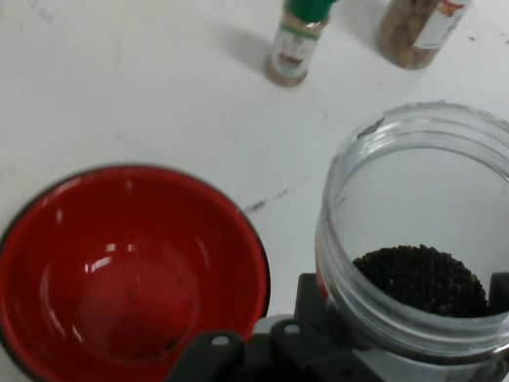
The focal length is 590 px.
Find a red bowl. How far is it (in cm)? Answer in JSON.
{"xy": [127, 261], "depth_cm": 40.3}
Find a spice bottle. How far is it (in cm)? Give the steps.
Pixel: (305, 17)
Edge pixels: (277, 32), (316, 45)
Apparent size = √((316 − 277)² + (45 − 32)²) = 41 px
Real size ≈ 3.2 cm
Depth = focal length × real size ÷ apparent size = 590 × 3.2 ÷ 41 = 46.0 cm
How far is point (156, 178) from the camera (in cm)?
37.8
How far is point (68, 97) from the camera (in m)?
0.451
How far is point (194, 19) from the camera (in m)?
0.518
